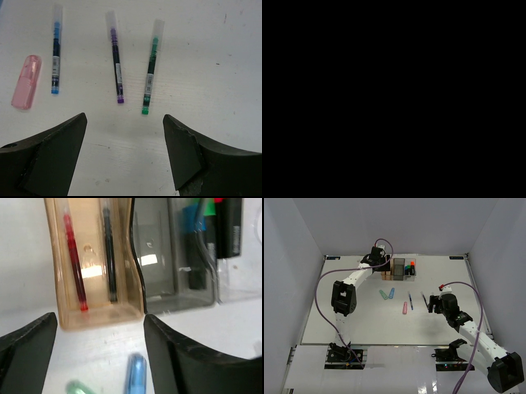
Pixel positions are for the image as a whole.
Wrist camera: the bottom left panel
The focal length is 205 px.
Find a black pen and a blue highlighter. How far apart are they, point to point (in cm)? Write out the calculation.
Black pen: pixel (109, 257), depth ≈ 24.2 cm
Blue highlighter: pixel (135, 384), depth ≈ 26.1 cm
Gap in the image plane ≈ 16.3 cm
Depth gap = 26.1 - 24.2 = 1.9 cm
Distance = √(gap in the image plane² + depth gap²) = √(16.3² + 1.9²) = 16.4 cm
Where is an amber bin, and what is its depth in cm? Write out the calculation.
Position in the image: (94, 317)
Edges: (52, 250), (129, 243)
Size in the image = √((129 - 52)² + (250 - 243)²) = 77 px
True size ≈ 7.9 cm
Distance = focal length × true size / size in the image = 205 × 7.9 / 77 = 21.0 cm
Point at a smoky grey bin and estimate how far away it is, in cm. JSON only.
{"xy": [152, 247], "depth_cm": 26.2}
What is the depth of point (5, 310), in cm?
23.4
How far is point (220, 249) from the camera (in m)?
0.262
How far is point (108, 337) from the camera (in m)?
0.262
